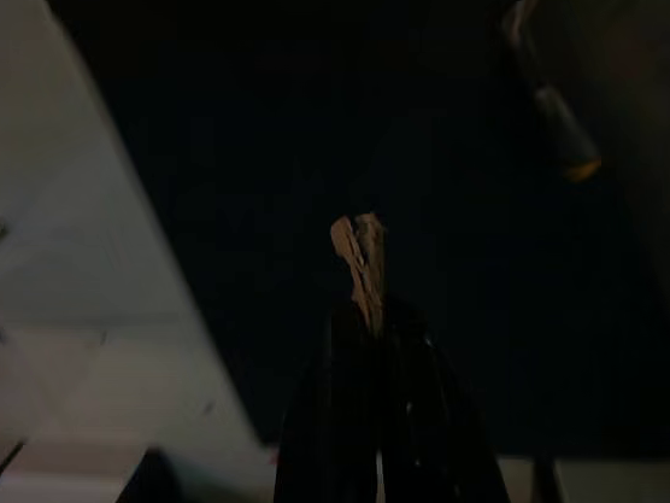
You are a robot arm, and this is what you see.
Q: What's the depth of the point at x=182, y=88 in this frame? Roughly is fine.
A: Its depth is about 43 centimetres.
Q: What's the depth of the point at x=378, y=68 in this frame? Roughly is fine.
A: Its depth is about 40 centimetres.
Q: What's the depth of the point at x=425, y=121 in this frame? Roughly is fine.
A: Its depth is about 41 centimetres.
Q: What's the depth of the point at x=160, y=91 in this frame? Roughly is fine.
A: Its depth is about 44 centimetres.
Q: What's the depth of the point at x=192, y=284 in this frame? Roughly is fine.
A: Its depth is about 58 centimetres.
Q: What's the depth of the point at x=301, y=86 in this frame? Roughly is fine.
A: Its depth is about 41 centimetres.
